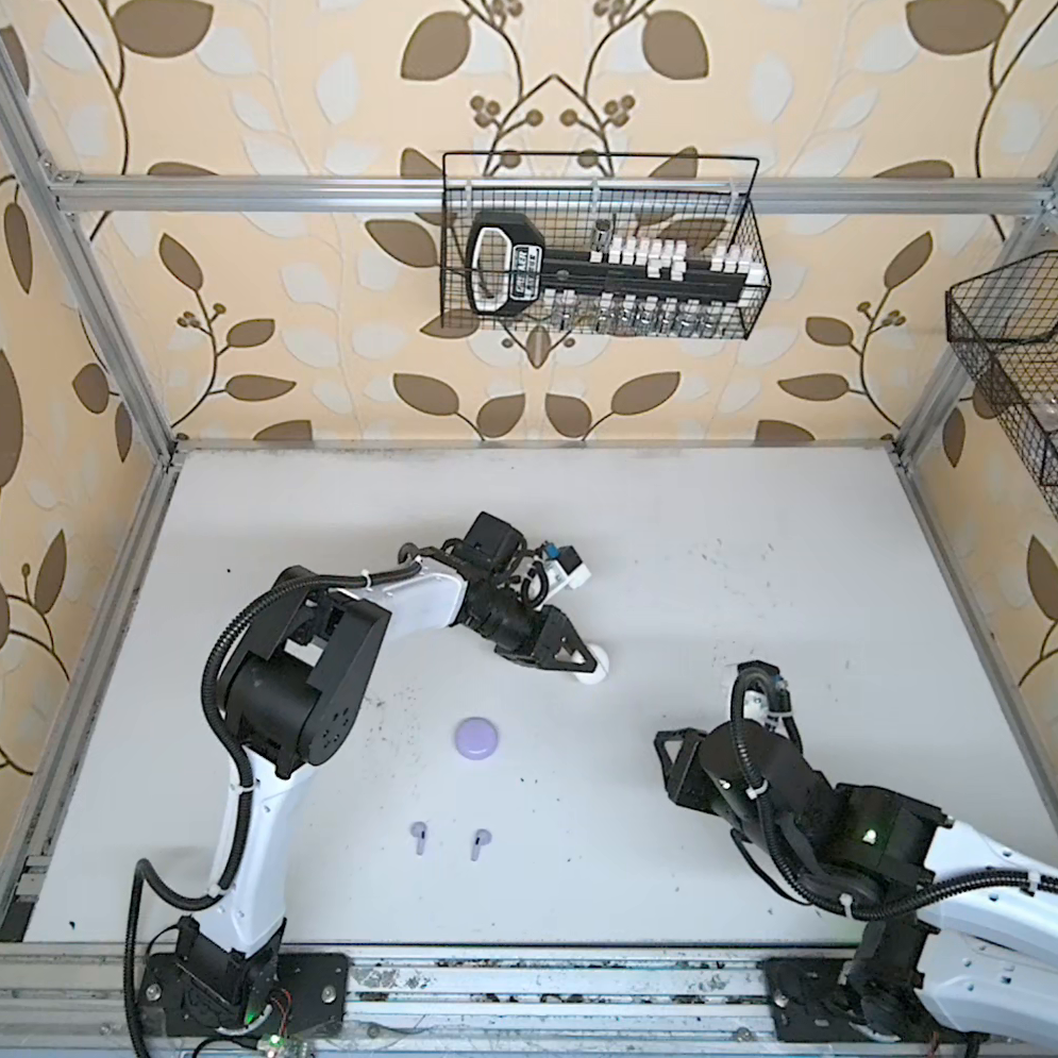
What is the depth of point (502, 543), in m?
0.87
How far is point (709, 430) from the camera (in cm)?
124.1
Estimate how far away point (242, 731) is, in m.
0.58
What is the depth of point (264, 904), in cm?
64.2
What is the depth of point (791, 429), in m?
1.24
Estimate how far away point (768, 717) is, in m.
0.69
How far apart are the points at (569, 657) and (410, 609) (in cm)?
32.4
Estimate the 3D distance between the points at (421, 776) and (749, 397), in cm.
73.9
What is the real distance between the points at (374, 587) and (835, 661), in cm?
64.1
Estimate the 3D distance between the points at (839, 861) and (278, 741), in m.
0.42
